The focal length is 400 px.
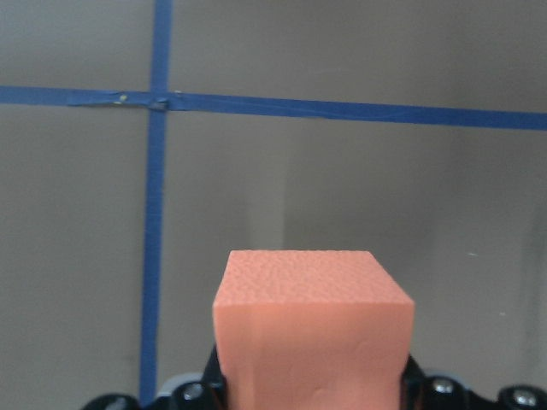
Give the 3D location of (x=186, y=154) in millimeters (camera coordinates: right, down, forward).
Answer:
(-50, -30, 227)

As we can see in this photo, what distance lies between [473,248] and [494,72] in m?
0.102

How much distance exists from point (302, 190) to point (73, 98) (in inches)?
5.51

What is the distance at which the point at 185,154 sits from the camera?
22.7cm

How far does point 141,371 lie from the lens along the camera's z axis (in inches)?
9.00

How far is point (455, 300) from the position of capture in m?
0.231

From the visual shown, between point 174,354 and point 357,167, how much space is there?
0.151 m

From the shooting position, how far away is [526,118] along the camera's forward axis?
0.751ft

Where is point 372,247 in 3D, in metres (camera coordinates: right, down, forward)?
(0.056, 0.024, 0.230)

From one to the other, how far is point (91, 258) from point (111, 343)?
0.051 metres

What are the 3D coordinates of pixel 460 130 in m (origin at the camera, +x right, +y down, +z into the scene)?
(0.107, -0.044, 0.229)

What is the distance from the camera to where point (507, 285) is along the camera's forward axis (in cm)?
23.1

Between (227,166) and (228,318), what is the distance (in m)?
0.125

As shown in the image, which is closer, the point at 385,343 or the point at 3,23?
the point at 385,343

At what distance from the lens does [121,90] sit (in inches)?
8.87

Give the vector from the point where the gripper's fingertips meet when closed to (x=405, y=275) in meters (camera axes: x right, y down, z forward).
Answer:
(0.064, -0.018, 0.070)

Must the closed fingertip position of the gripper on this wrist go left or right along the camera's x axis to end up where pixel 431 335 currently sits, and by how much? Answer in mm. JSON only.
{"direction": "right", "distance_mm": 79}

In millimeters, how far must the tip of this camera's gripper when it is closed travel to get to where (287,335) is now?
50

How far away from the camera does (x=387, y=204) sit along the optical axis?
0.229 m

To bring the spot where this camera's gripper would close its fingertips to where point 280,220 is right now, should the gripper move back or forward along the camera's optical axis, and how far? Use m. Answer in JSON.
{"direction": "forward", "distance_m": 0.068}

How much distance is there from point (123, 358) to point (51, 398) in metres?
0.048

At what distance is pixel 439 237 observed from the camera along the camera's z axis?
230 mm

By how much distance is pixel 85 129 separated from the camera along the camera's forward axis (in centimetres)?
22.6

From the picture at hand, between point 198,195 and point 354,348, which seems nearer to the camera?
point 354,348
